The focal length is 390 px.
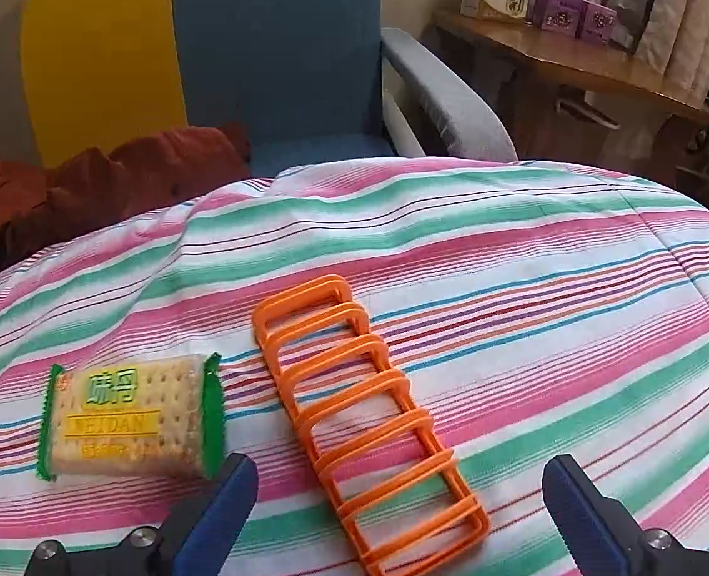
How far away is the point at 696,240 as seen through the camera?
22.2 cm

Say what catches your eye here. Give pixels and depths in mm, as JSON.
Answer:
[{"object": "striped tablecloth", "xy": [589, 348], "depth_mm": 164}, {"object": "wooden desk", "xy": [576, 61], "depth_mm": 503}, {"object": "orange plastic rack", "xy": [370, 423], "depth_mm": 146}, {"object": "green-edged cracker packet", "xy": [128, 417], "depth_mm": 134}]

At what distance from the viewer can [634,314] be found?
0.581 ft

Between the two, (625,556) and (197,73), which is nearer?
(625,556)

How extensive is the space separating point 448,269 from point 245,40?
2.068ft

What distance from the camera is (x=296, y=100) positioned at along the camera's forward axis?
25.99 inches

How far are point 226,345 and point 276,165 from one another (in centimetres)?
54.1

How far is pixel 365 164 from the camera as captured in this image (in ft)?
0.862

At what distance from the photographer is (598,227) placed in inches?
8.81

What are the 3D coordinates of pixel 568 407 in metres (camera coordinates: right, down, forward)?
(0.094, 0.051, 0.145)

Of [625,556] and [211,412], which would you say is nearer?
[625,556]

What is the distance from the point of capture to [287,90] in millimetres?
646

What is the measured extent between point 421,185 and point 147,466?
0.220 metres

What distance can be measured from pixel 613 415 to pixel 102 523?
0.239 m

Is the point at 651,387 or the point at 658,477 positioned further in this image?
the point at 651,387

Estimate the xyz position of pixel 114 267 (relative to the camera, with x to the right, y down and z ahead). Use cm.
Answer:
(-16.0, -2.0, 22.0)

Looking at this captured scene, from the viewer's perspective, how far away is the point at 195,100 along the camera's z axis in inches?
24.51

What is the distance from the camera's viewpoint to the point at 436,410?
15.0cm
